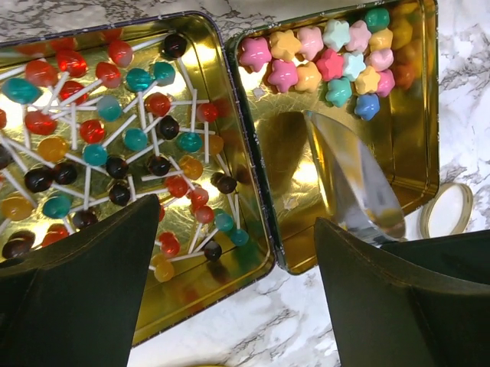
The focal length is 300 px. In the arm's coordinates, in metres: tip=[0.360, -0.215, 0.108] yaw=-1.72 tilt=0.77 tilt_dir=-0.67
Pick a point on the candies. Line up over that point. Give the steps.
Candies: pixel (328, 61)
Where the gripper would land: (192, 191)
Error right in the picture ≈ 0.109 m
Error up in the picture ≈ 0.094 m
Picture right, in the arm's axes = (cos(yaw), sin(yaw)) = (cos(-1.72), sin(-1.72)) = (-0.149, -0.989)
Picture up, in the arm's axes = (-sin(yaw), cos(yaw)) = (0.989, -0.149)
Move = error right × picture right + error up × picture up = 0.109 × (-0.149, -0.989) + 0.094 × (0.989, -0.149) = (0.077, -0.122) m
Goal = tip + move = (0.360, -0.215) + (0.077, -0.122) = (0.437, -0.337) m
Length of the move = √(0.077² + (-0.122)²) = 0.144 m
Lined up to begin with (within 0.02 m)? 0.144 ≥ 0.02, so no
